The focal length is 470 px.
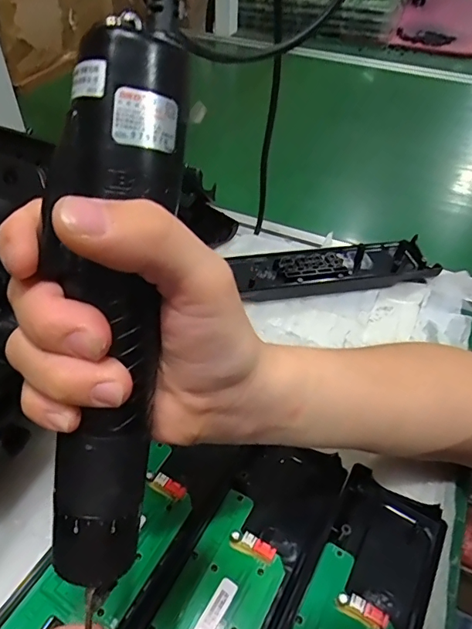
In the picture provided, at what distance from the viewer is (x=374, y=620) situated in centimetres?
26.8

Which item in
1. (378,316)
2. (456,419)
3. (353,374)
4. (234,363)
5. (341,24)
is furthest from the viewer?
(341,24)

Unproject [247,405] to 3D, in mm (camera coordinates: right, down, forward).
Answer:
(5, 36, 187)

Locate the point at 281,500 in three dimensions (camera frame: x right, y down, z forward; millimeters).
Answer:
(31, 126, 322)

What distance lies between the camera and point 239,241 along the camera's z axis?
519mm

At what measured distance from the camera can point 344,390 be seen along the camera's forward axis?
8.97 inches

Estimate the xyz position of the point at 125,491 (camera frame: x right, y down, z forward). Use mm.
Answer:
(-40, 65, 173)

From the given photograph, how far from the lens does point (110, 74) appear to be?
139 mm

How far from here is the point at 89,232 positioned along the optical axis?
13.0 cm

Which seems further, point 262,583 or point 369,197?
point 369,197

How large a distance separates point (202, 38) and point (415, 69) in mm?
460

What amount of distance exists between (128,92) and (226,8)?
3.511 feet

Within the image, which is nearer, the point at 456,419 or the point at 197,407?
the point at 197,407

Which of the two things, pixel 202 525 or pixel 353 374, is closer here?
pixel 353 374

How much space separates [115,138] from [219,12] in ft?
3.586

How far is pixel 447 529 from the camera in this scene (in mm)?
320

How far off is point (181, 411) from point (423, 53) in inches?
40.16

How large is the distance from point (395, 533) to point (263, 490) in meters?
0.090

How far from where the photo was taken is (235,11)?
3.339ft

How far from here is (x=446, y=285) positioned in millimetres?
483

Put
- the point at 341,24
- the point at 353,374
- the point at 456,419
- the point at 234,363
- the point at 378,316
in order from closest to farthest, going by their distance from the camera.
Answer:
the point at 234,363 < the point at 353,374 < the point at 456,419 < the point at 378,316 < the point at 341,24

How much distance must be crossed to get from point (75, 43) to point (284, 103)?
660 millimetres

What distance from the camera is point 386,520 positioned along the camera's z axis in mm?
318
